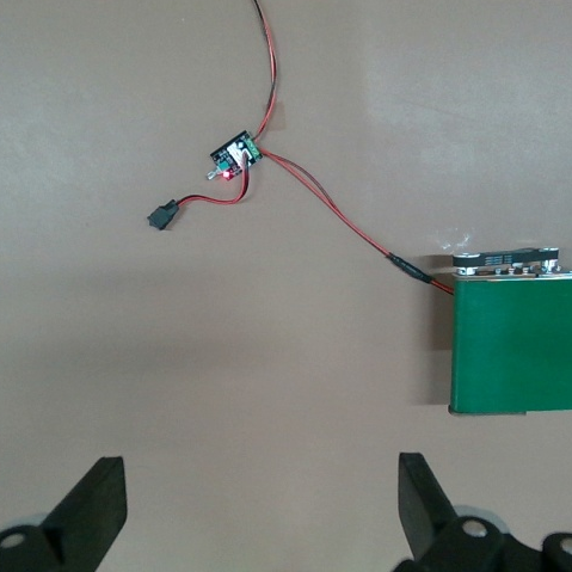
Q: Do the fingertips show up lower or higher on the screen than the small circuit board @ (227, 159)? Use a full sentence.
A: In the camera image, the fingertips appear lower than the small circuit board @ (227, 159).
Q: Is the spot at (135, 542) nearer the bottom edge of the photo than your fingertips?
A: Yes.
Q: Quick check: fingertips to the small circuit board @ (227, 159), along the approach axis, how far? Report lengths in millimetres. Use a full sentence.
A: Along the gripper's pointing direction, the small circuit board @ (227, 159) lies ahead of the fingertips by 370 mm.
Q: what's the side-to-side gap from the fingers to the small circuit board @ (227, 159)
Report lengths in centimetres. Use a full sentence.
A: Seen from the wrist camera, the small circuit board @ (227, 159) is offset from the fingertips by 6.5 cm to the left.
